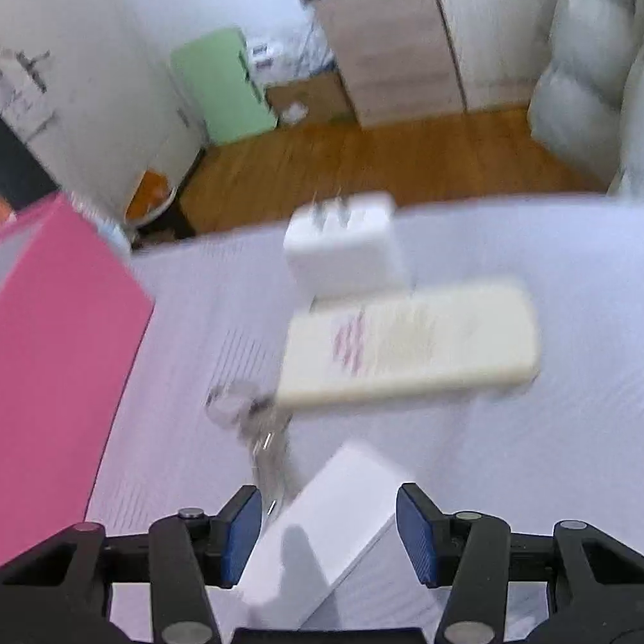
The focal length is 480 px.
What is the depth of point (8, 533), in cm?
19.7
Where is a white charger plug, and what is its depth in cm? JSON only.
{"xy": [344, 246], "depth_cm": 21.7}
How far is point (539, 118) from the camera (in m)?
0.746
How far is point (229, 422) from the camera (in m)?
0.248
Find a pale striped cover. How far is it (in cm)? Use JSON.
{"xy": [623, 394], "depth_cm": 18.1}
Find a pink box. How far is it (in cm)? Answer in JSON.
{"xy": [13, 355], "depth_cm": 21.2}
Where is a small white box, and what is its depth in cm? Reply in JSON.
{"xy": [328, 535], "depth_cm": 19.6}
